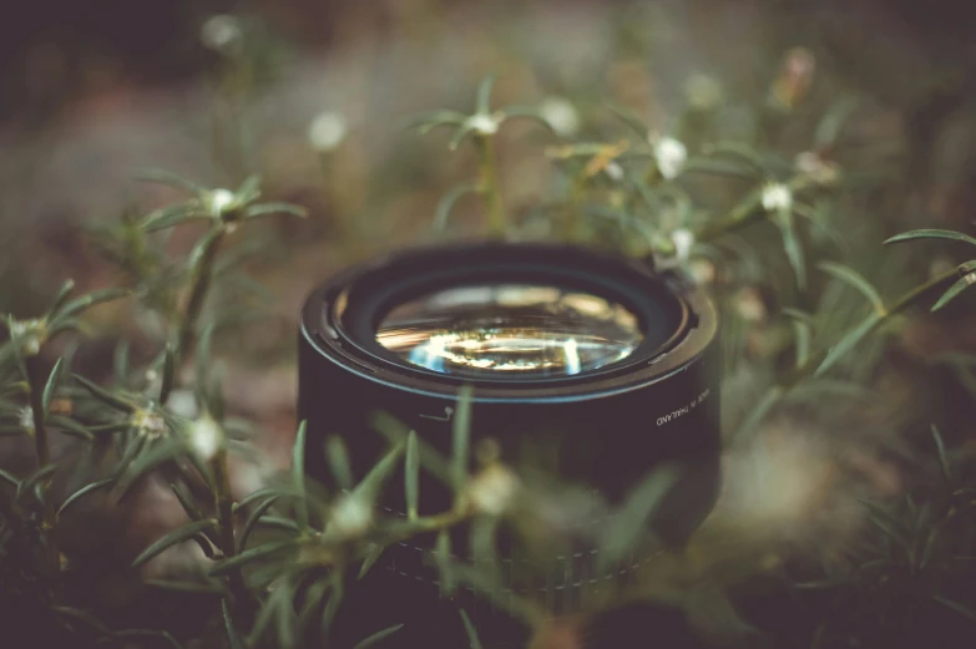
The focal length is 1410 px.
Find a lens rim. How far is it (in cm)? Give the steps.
Position in the image: (500, 260)
Edge pixels: (306, 313), (713, 317)
Apparent size = sqrt((713 - 306)^2 + (317 - 313)^2) = 407 px
Physical size ≈ 7.3 cm
Depth = focal length * physical size / apparent size = 1410 * 7.3 / 407 = 25.3 cm
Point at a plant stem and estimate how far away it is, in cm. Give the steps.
Position in the image: (44, 461)
Edge pixels: (31, 356), (56, 591)
Apparent size = sqrt((56 - 31)^2 + (591 - 356)^2) = 236 px
Physical size ≈ 3.8 cm
Depth = focal length * physical size / apparent size = 1410 * 3.8 / 236 = 22.7 cm
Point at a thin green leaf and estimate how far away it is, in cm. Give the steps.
Position in the image: (299, 476)
Edge pixels: (299, 424), (301, 528)
Apparent size = sqrt((301 - 299)^2 + (528 - 424)^2) = 104 px
Physical size ≈ 1.6 cm
Depth = focal length * physical size / apparent size = 1410 * 1.6 / 104 = 21.7 cm
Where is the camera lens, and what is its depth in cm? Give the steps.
Position in the image: (530, 393)
Edge pixels: (306, 452), (717, 348)
Apparent size = sqrt((717 - 306)^2 + (452 - 348)^2) = 424 px
Physical size ≈ 7.0 cm
Depth = focal length * physical size / apparent size = 1410 * 7.0 / 424 = 23.3 cm
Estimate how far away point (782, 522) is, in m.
0.272
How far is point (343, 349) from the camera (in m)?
0.230
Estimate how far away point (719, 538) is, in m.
0.264
